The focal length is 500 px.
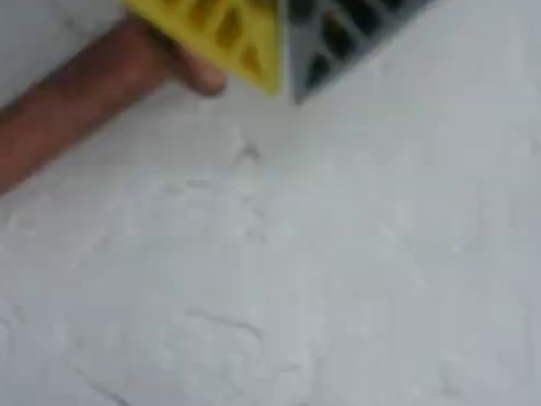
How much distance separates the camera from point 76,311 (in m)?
0.15

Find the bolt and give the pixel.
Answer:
(53,139)

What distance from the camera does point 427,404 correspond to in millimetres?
148

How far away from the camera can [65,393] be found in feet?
0.48

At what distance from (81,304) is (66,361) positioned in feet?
0.06

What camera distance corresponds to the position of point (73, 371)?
0.487 feet

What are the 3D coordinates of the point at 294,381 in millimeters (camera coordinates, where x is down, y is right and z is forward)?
(53, 7, 148)

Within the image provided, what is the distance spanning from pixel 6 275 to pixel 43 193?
0.090 feet

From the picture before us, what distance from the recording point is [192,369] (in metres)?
0.15

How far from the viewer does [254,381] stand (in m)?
0.15

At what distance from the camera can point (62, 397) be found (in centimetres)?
14.7

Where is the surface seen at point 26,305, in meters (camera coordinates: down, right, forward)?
(0.031, -0.074, 0.153)

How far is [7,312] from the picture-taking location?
6.00 inches
